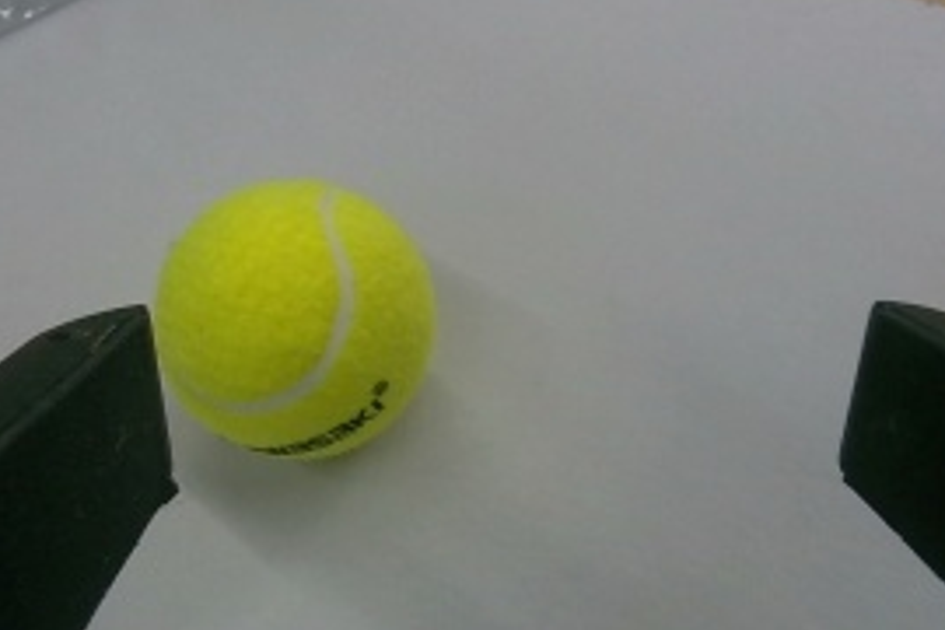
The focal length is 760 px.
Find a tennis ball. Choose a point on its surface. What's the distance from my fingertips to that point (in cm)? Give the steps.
Where the fingertips would meet: at (509, 411), depth ≈ 11.2 cm
Tennis ball: at (295, 316), depth ≈ 15.8 cm
Ahead = object depth - fingertip depth = 15.8 - 11.2 = 4.6 cm
Right of the fingertips ≈ -4.1 cm
Down from the fingertips ≈ -1.6 cm
Total distance = √(ahead² + right² + down²) = √(4.6² + (-4.1)² + (-1.6)²) = 6.4 cm
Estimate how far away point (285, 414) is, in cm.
16.4
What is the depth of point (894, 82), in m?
0.292
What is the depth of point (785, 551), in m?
0.184
